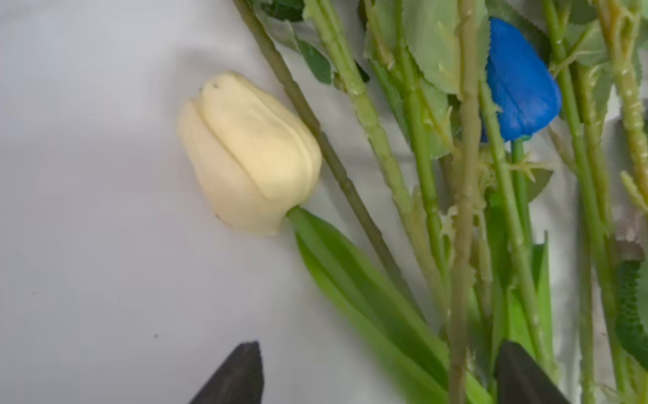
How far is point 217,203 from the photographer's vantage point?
0.355ft

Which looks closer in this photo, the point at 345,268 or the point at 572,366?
the point at 345,268

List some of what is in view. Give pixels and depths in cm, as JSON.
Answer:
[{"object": "blue tulip", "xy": [520, 90], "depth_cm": 12.0}, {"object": "white tulip", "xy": [248, 155], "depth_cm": 10.3}, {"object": "thin green stem", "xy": [458, 338], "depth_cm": 9.6}]

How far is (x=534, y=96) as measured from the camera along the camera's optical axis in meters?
0.120

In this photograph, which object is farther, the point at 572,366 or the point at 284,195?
the point at 572,366

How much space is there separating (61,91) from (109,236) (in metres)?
0.044

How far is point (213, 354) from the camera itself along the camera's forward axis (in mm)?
129

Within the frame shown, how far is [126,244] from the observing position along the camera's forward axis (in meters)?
0.130

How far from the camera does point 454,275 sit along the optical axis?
9.5 cm

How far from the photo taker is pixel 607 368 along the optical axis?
148mm

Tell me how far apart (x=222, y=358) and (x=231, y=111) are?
69mm

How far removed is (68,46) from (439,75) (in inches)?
4.55

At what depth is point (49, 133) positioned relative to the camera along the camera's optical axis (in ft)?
0.427

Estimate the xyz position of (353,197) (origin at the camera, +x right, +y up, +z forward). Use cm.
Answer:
(1.1, 0.2, 13.7)

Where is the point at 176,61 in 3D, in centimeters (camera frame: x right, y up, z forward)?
(-4.8, 4.4, 13.7)

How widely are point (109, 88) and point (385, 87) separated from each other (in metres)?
0.086

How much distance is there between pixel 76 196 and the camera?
12.9 centimetres
